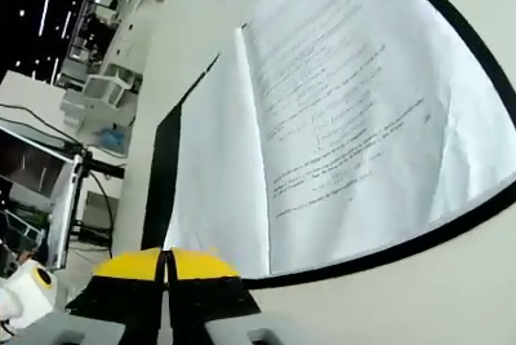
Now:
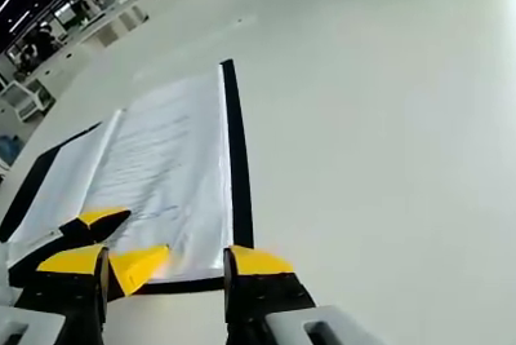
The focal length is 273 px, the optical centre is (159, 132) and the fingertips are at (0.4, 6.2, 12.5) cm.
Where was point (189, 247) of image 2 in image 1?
[473, 151]
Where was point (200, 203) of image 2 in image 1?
[454, 80]
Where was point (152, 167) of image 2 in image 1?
[343, 64]
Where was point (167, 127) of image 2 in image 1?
[325, 12]
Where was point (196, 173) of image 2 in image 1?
[416, 46]
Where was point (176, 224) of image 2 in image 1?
[433, 125]
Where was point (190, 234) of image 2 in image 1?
[464, 131]
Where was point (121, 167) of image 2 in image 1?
[297, 84]
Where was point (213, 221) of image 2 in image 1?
[483, 97]
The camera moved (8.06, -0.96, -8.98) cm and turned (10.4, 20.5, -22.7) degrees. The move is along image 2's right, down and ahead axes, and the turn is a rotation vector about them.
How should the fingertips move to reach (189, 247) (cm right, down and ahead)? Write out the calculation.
Match in image 1: (473, 151)
Lens distortion: too large to triangulate
Depth by eye ≈ 18.5 cm
Right of the camera ≈ 2.2 cm
Down from the camera ≈ 8.3 cm
From the fingertips = (right, down, depth) − fingertips = (2.2, 8.3, 18.5) − (0.4, 6.2, 12.5) = (1.8, 2.1, 6.0) cm
Between the fingers? no
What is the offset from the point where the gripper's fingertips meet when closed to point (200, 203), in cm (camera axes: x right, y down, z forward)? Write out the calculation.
Match in image 1: (454, 80)
Lens distortion: too large to triangulate
Depth by eye ≈ 21.1 cm
Right of the camera ≈ 3.3 cm
Down from the camera ≈ 5.7 cm
From the fingertips = (right, down, depth) − fingertips = (3.3, 5.7, 21.1) − (0.4, 6.2, 12.5) = (2.9, -0.5, 8.6) cm
Between the fingers? no
